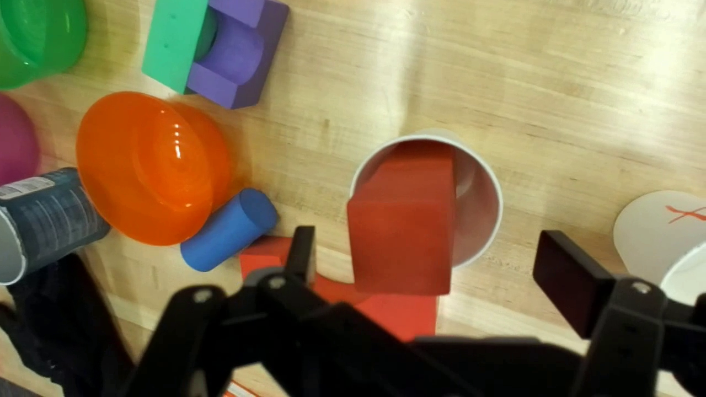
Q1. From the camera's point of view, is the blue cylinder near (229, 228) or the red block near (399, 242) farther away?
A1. It would be the blue cylinder.

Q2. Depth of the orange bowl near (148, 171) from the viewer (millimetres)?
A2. Roughly 352 millimetres from the viewpoint.

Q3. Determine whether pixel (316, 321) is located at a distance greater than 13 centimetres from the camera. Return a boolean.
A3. false

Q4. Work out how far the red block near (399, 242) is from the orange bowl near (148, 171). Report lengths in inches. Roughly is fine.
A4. It's about 11 inches.

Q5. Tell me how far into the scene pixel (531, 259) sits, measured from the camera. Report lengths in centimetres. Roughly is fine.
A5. About 30 centimetres.

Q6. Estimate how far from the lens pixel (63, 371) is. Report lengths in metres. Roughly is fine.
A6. Around 0.40 metres.

